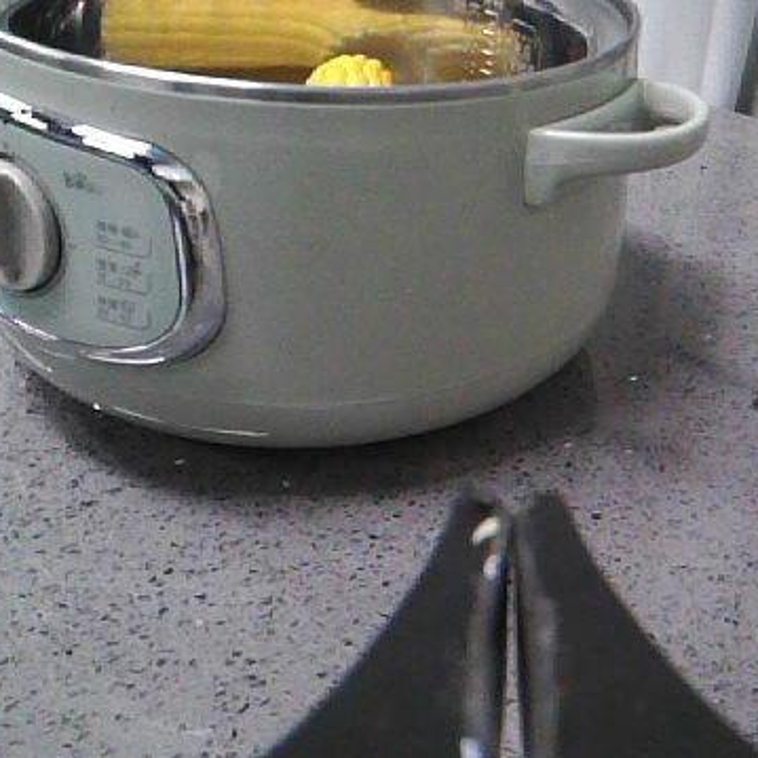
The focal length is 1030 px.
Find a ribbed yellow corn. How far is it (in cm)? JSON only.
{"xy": [359, 66], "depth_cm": 45.4}
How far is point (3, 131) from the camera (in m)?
0.294
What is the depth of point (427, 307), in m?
0.309
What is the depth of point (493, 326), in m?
0.325
